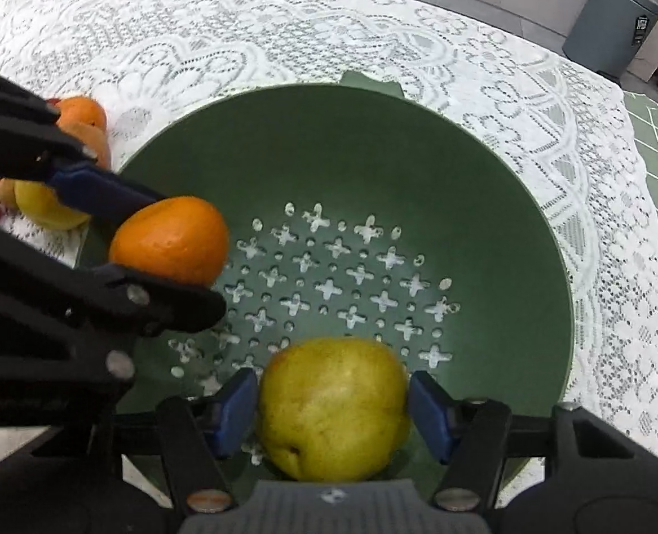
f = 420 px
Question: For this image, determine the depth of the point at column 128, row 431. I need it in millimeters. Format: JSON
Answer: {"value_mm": 83}

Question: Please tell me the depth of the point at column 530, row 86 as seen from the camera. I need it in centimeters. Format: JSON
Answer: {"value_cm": 36.5}

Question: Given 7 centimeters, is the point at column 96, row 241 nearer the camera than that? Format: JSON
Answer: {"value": false}

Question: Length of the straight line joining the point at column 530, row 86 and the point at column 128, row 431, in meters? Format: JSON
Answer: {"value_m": 0.436}

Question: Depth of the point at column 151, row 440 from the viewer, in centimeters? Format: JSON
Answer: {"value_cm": 8.5}

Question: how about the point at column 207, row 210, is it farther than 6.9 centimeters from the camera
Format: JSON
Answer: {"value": true}

